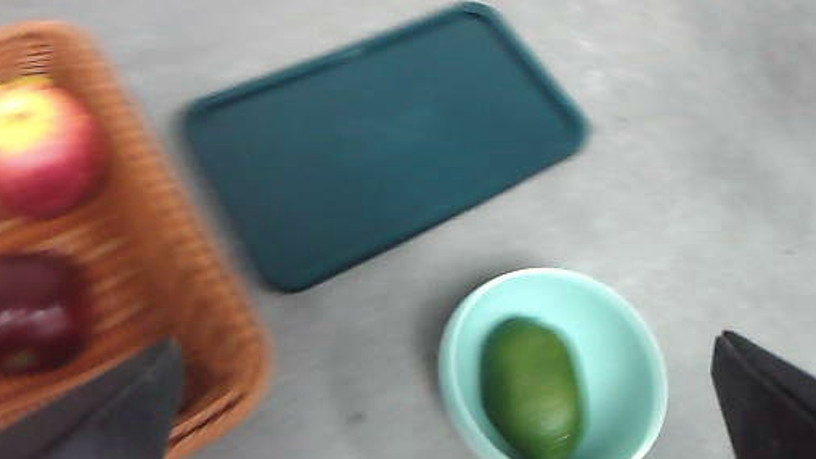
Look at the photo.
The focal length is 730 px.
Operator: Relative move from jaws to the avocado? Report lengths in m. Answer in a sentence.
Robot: Move the gripper 0.042 m right, 0.172 m down and 0.232 m forward.
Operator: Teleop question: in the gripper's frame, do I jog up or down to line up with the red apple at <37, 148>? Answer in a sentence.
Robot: For pointing at the red apple at <37, 148>, the required vertical shift in the gripper frame is down.
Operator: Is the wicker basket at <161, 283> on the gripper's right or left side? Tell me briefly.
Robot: Left, I think.
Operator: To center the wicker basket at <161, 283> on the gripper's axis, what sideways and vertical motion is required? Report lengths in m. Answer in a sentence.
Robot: In the tool frame, pointing the fingers straight at the wicker basket at <161, 283> calls for a shift of 0.171 m left and 0.137 m down.
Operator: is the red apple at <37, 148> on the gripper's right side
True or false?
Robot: False.
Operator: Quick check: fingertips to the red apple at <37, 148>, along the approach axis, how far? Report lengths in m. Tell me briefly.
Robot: Close to 0.281 m.
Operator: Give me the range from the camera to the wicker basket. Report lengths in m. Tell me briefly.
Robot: Maybe 0.430 m.
